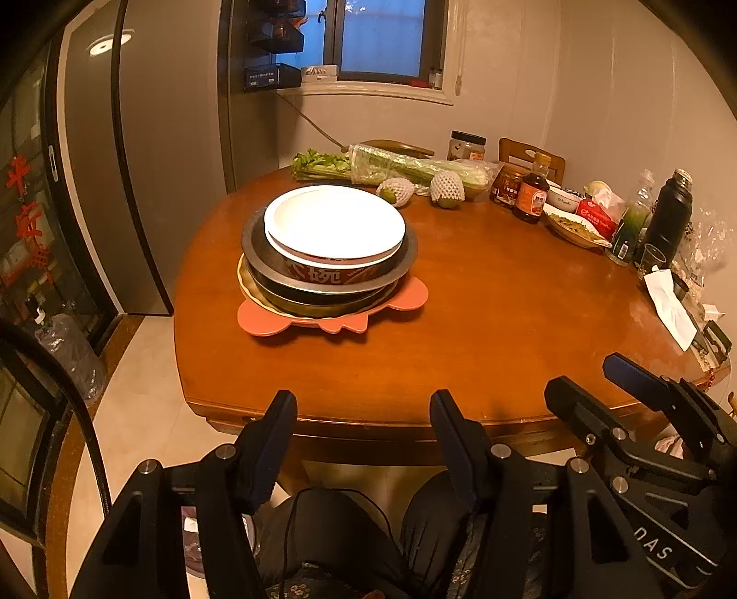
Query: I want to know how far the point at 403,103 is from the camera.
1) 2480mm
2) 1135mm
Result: 2
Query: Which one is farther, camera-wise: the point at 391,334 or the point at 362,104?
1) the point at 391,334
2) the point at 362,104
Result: 2
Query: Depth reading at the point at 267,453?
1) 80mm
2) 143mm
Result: 1
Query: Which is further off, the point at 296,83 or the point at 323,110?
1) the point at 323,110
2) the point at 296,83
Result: 1
